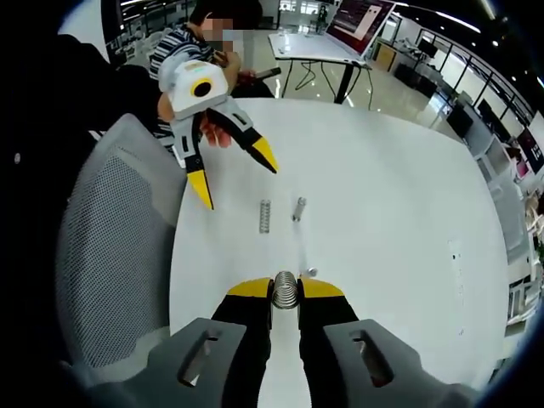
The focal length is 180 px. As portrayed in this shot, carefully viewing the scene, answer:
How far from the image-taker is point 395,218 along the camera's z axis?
29.9cm

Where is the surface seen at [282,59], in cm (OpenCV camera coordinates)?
(0.9, -36.8, 36.0)

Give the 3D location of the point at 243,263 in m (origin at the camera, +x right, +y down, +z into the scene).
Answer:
(-0.051, 0.091, 0.247)

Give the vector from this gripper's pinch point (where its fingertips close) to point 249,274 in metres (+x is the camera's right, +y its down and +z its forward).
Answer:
(-0.046, 0.043, 0.114)

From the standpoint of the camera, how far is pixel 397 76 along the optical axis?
2.852 m

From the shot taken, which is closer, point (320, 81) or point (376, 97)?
point (320, 81)

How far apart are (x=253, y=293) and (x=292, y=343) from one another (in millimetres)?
183

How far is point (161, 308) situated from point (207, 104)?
1.049 ft

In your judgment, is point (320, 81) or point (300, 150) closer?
point (300, 150)

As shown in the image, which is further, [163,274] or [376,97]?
[376,97]

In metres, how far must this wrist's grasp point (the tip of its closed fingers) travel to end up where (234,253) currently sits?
0.147

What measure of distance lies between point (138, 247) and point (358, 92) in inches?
111.76

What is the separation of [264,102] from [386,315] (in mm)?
562

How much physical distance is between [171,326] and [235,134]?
0.300m

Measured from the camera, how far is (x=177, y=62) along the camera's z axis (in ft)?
0.466

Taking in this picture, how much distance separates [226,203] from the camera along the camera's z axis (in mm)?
293

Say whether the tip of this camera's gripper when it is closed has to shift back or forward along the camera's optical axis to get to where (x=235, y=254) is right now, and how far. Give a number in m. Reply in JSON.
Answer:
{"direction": "forward", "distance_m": 0.127}

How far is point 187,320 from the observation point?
0.195 metres

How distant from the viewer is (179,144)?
191 mm

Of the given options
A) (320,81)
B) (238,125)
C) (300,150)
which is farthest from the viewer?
(320,81)

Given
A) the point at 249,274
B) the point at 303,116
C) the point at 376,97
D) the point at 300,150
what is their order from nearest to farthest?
the point at 249,274, the point at 300,150, the point at 303,116, the point at 376,97

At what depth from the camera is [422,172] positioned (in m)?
0.370

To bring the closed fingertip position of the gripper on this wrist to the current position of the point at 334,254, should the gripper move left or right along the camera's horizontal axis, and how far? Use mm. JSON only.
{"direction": "right", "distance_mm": 82}

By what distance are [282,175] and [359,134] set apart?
251 millimetres

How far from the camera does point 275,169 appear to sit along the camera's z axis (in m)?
0.225

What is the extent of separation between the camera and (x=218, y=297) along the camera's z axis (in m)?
0.219

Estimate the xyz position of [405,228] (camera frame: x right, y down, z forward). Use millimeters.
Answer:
(248, 53, 289)
